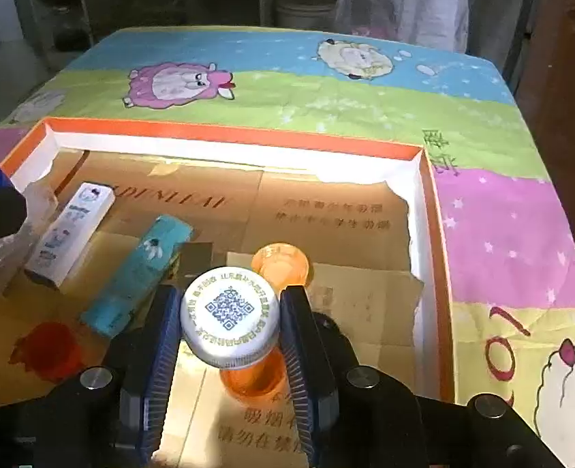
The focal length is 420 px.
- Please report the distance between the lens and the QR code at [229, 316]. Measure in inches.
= 4.7
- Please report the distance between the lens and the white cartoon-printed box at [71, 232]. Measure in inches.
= 9.2
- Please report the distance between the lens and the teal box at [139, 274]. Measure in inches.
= 8.6
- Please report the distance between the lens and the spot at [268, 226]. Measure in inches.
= 10.3
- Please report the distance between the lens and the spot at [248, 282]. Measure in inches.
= 4.9
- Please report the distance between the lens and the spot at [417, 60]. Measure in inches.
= 18.0
